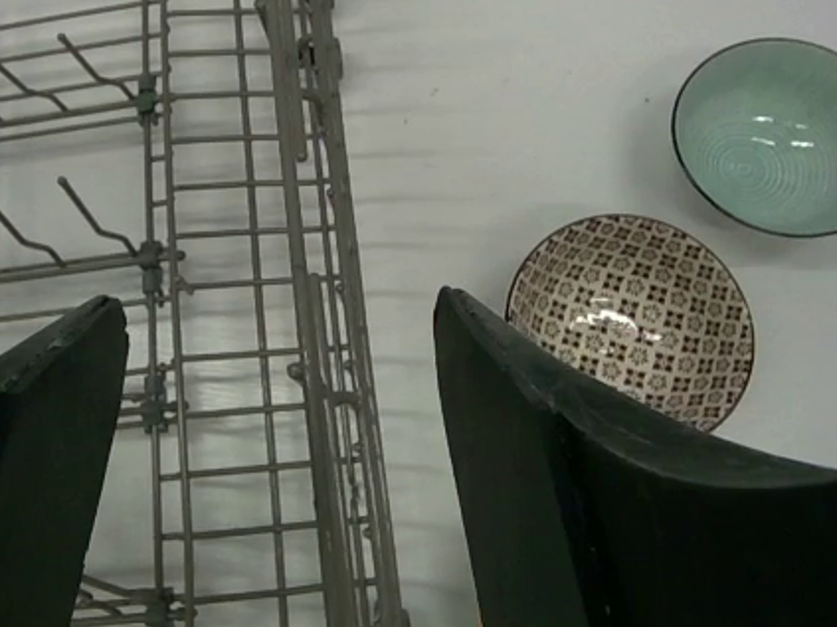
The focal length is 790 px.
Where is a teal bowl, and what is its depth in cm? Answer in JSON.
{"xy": [788, 135], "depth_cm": 43.0}
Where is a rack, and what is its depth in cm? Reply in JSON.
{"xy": [10, 74], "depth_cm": 49.1}
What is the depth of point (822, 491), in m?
0.041
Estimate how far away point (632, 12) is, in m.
0.493
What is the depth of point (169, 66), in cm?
49.0
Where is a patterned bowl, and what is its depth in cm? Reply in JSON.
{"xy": [622, 293], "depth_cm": 42.8}
